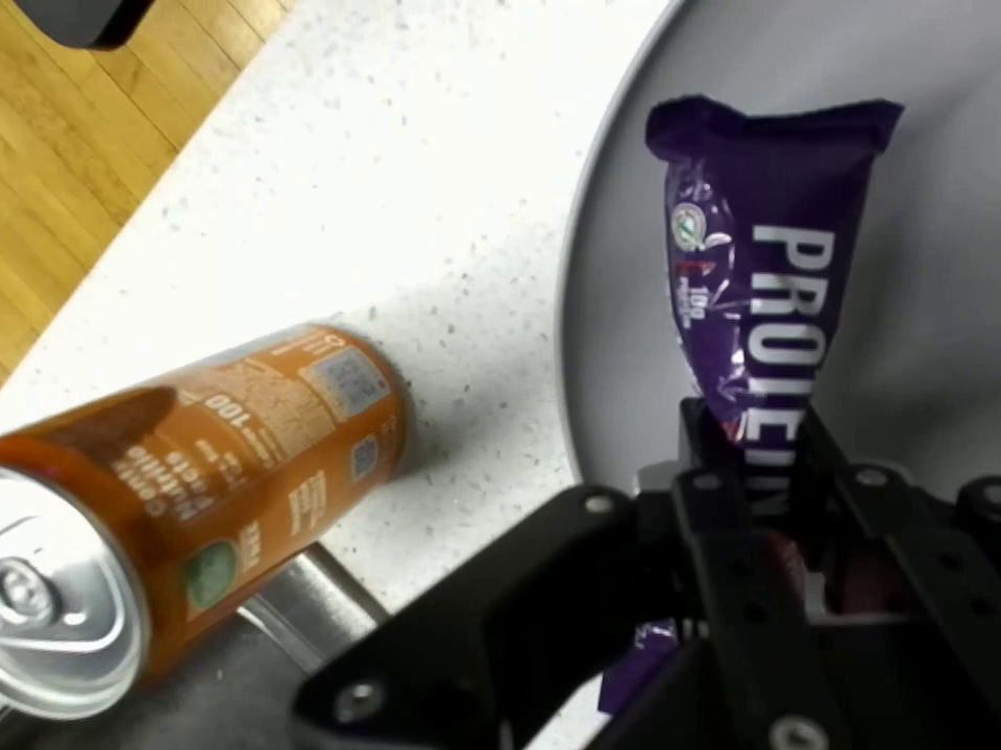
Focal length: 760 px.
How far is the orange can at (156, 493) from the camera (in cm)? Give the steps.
True size: about 5.3 cm
Edges: (95, 401), (234, 610)
Size in pixels = sqrt((234 - 95)^2 + (610 - 401)^2) = 251 px
Depth = focal length * true size / size in pixels = 760 * 5.3 / 251 = 16.0 cm
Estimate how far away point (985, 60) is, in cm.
17.2
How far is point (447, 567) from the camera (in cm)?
24.7
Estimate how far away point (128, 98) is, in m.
1.22
